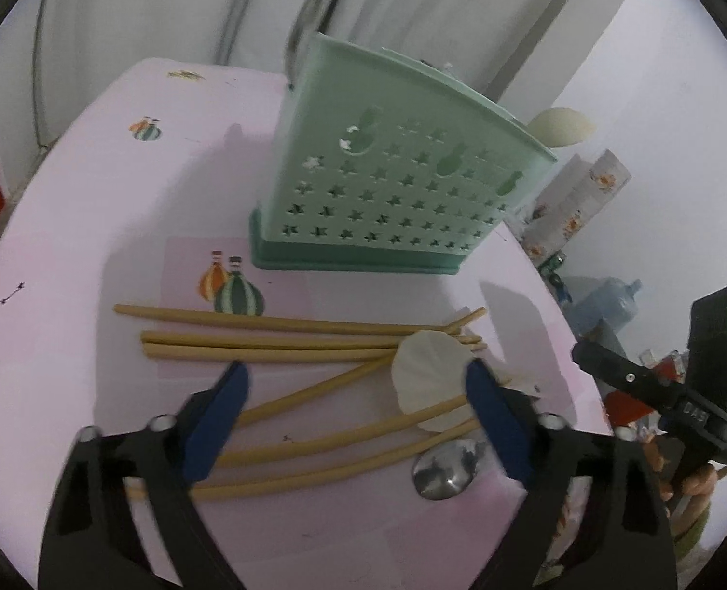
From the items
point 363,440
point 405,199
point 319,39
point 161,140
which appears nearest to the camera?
point 319,39

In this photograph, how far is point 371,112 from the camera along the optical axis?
0.113 m

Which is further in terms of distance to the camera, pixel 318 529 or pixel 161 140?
pixel 161 140

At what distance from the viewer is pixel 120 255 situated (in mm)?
139

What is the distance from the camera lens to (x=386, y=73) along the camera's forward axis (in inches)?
3.81

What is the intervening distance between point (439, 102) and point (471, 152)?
43mm

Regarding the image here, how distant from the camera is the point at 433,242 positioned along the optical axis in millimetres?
220

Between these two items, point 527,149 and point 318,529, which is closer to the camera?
point 318,529

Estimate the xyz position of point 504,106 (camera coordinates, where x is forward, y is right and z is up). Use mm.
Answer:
(1108, 692, 909)

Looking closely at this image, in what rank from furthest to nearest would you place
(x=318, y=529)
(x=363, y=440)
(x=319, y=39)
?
(x=363, y=440), (x=318, y=529), (x=319, y=39)

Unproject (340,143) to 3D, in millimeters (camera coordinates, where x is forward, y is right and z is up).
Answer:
(125, -11, 70)

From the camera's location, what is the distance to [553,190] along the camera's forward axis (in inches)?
55.39

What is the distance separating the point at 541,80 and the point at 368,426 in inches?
59.69

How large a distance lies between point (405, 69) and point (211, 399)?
5.56 inches

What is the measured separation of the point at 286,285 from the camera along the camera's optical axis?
0.185m

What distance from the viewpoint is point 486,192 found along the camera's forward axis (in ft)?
0.594

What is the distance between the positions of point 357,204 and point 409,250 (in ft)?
0.226

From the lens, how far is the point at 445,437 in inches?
6.49

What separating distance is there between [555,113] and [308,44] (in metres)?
0.181

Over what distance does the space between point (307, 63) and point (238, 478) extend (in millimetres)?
186

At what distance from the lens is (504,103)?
1.101 m

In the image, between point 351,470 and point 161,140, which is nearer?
point 351,470

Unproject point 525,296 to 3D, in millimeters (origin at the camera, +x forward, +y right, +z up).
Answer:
(304, 185, -3)
